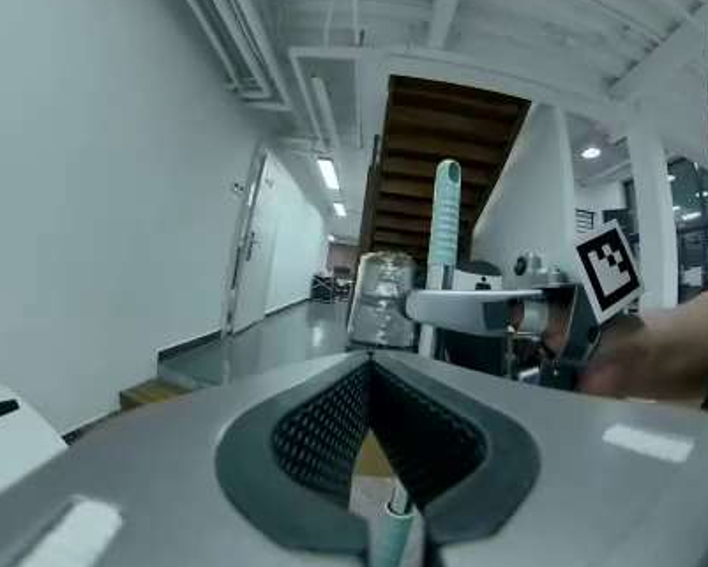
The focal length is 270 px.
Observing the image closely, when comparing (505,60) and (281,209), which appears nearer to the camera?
(505,60)

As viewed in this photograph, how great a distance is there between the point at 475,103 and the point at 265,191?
2349 millimetres

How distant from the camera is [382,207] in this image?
110.98 inches

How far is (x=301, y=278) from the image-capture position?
472.7 cm

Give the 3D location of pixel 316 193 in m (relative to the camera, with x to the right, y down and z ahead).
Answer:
(-0.594, -1.394, 3.960)

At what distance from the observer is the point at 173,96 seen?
1.184 metres

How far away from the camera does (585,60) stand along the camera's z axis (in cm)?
107.8

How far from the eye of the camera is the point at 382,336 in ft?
7.795

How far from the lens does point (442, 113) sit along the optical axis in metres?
1.897

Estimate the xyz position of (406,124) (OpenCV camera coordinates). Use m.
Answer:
(0.458, -1.356, 1.980)

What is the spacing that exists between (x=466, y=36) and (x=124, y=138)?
87.58 inches

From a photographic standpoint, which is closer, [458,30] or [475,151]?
[458,30]

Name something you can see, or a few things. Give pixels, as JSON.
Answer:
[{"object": "pole", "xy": [394, 541]}]

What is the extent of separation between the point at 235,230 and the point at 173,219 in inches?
34.53

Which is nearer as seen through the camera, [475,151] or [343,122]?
[475,151]

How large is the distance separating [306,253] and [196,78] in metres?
3.518

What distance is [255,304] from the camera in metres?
3.136

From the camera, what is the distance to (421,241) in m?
3.122
